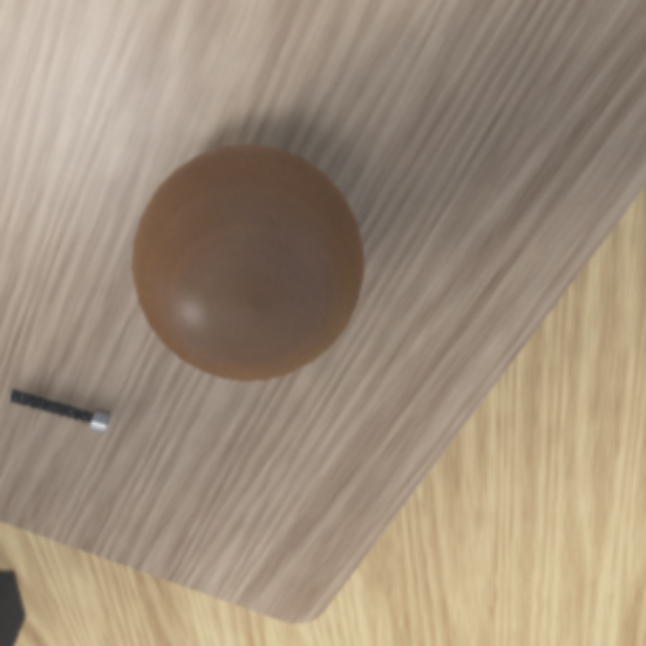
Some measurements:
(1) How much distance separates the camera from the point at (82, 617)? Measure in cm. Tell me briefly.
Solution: The camera sees the point at (82, 617) at a depth of 27.8 cm.
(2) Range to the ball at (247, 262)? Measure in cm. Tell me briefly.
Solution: The ball at (247, 262) is at a depth of 16.4 cm.
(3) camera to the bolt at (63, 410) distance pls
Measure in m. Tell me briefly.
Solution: The bolt at (63, 410) appears at a camera distance of 0.233 m.
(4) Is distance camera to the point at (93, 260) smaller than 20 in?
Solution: yes
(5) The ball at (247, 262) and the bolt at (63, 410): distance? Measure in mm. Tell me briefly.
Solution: The distance separating the ball at (247, 262) and the bolt at (63, 410) is roughly 104 mm.
